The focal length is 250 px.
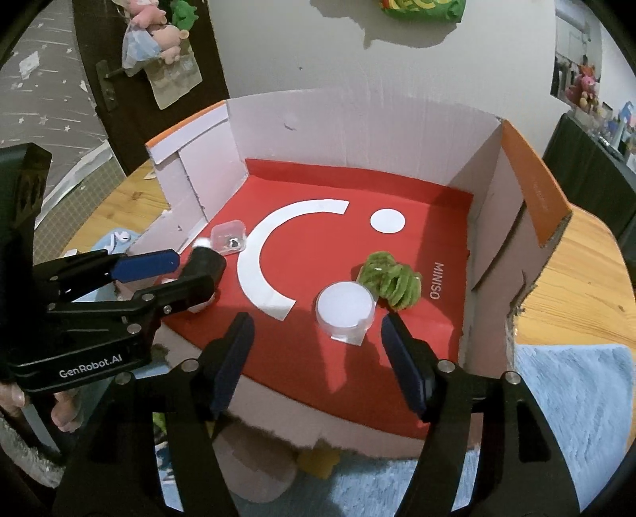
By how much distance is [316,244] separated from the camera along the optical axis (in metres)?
0.21

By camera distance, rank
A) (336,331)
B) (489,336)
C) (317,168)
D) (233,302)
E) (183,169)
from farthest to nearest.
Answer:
(317,168)
(183,169)
(233,302)
(336,331)
(489,336)

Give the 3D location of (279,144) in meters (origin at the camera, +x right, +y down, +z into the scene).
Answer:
(-0.039, -0.120, 0.248)

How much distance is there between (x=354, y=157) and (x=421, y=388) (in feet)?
0.69

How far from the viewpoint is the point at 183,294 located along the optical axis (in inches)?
4.99

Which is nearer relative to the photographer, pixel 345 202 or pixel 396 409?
pixel 396 409

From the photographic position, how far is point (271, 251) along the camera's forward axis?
214 millimetres

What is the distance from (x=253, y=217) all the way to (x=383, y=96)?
0.567 feet

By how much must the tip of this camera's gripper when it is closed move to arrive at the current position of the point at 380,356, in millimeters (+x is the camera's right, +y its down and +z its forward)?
(39, 27, 11)

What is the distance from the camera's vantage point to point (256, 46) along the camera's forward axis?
3.129 feet

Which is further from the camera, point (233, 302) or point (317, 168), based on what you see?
point (317, 168)

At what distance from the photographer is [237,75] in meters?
1.14

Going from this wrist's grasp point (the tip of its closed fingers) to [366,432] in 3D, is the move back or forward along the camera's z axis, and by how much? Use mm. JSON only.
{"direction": "back", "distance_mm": 19}

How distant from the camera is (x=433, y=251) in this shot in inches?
7.44

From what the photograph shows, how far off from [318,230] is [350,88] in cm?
13.5

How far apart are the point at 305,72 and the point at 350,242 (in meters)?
1.23

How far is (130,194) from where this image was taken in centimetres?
37.0

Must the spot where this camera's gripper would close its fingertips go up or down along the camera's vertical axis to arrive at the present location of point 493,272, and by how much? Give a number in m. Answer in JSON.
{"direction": "up", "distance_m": 0.024}

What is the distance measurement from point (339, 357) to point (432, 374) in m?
0.08

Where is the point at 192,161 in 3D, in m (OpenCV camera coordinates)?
(-0.124, -0.093, 0.214)

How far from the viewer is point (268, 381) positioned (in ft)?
0.45

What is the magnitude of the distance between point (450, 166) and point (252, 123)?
0.21 meters

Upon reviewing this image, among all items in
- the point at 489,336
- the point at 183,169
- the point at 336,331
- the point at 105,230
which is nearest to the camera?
the point at 489,336

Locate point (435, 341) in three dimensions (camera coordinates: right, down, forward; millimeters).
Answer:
(78, 57, 139)

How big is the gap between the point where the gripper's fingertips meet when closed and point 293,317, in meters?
0.04

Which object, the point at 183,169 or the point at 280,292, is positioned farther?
the point at 183,169

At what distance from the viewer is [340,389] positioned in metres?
0.13
